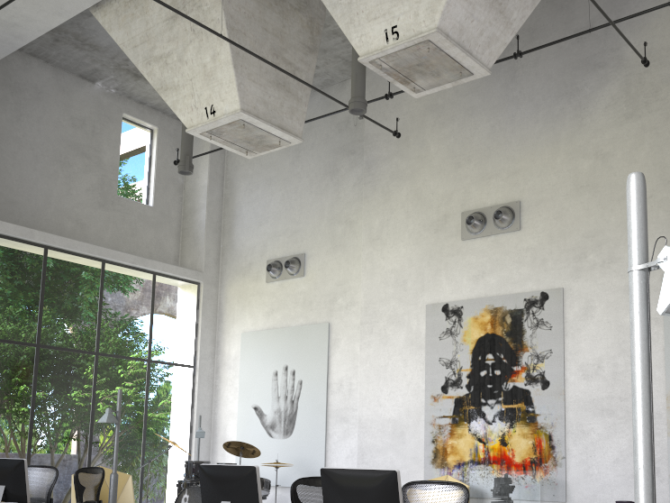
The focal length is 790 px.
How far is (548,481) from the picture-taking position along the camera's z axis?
10.7 metres

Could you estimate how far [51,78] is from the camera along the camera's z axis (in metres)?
15.6

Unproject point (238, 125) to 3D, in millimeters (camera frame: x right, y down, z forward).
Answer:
(-1302, -1676, 11040)

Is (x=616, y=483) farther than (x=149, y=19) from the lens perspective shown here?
No

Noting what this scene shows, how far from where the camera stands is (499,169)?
12404mm

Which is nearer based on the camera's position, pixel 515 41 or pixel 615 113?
pixel 615 113

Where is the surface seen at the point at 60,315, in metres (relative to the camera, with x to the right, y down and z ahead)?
(-11.67, 2.78, 34.11)

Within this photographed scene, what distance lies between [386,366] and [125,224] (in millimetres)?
6498

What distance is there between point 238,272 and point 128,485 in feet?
16.9

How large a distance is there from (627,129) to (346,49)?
5490mm

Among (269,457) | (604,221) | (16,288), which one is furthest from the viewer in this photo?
(16,288)

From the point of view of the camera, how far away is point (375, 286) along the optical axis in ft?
44.2

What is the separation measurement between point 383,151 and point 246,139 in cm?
332

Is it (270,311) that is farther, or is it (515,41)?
(270,311)

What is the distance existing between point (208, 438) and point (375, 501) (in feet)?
36.8

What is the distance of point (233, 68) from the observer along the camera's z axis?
10.7m

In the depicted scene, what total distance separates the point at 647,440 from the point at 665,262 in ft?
1.55

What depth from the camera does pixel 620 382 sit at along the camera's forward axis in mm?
10365

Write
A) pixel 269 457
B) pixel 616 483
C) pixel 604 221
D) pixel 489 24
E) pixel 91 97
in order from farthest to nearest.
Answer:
pixel 91 97 > pixel 269 457 > pixel 604 221 > pixel 616 483 > pixel 489 24

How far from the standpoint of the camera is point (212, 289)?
54.7 ft

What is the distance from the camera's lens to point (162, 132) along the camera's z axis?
17372 millimetres

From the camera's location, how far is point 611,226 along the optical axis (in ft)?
36.0

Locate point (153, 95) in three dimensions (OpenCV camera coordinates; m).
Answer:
(-3.66, -3.12, 16.66)
